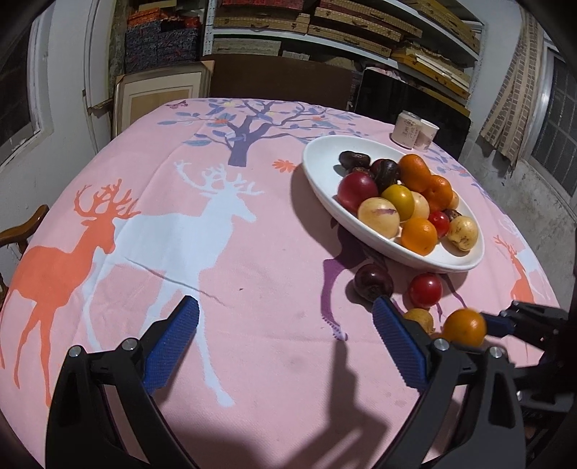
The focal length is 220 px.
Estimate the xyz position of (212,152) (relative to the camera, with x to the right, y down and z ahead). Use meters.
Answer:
(-0.101, -0.118, 0.279)

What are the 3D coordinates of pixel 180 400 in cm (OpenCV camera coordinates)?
(-5.8, 9.0, 8.8)

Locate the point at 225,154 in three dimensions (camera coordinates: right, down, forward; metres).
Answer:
(-0.081, -0.114, 0.281)

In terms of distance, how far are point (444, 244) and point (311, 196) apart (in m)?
0.168

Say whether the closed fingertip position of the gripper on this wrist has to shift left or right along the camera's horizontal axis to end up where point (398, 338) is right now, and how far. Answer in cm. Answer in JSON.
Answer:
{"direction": "right", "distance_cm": 4.9}

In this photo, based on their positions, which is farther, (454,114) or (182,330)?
(454,114)

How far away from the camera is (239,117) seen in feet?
1.258

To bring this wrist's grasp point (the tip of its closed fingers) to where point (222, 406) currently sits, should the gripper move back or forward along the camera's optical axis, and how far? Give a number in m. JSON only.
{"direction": "back", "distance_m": 0.039}

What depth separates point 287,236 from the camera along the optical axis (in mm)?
193

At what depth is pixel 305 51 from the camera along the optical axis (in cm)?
98.7

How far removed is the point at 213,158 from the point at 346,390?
28.3cm

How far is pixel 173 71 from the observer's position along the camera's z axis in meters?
0.888

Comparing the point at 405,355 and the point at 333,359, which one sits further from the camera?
the point at 333,359

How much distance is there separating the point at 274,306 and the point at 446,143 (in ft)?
5.903

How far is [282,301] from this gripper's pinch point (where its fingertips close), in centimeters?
2.0

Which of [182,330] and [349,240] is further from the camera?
[349,240]

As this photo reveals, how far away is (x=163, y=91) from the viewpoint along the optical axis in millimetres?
929

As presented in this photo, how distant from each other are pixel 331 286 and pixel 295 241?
0.050 m

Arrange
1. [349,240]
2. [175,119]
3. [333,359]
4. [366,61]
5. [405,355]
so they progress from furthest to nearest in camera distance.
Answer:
[366,61]
[175,119]
[349,240]
[333,359]
[405,355]

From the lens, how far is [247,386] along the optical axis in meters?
0.104

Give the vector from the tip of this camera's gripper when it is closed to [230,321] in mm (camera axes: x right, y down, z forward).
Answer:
(-35, 18, 0)

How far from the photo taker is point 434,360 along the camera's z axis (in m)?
0.058

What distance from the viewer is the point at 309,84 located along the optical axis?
1069mm

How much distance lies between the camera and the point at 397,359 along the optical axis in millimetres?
78

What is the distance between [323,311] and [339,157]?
197 mm

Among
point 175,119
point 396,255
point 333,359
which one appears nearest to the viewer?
point 333,359

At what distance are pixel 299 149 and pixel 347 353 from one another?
27.8 cm
